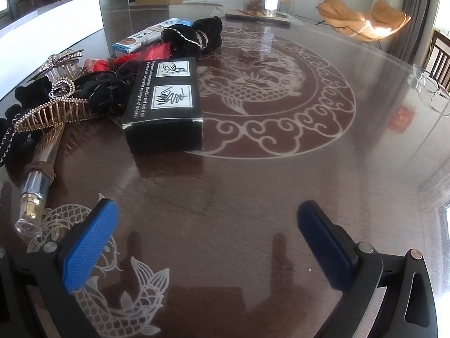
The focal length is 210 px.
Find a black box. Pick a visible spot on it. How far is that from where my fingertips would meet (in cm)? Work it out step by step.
Where the fingertips would meet: at (208, 197), depth ≈ 12.9 cm
Black box: at (163, 118), depth ≈ 14.3 cm
Forward = object depth - fingertip depth = 14.3 - 12.9 = 1.4 cm
Right of the fingertips ≈ -3.1 cm
Down from the fingertips ≈ -5.1 cm
Distance = sqrt(forward^2 + right^2 + down^2) = sqrt(1.4^2 + (-3.1)^2 + (-5.1)^2) = 6.1 cm
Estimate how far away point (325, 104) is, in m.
0.21
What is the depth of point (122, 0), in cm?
330.8
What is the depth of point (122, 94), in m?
0.19
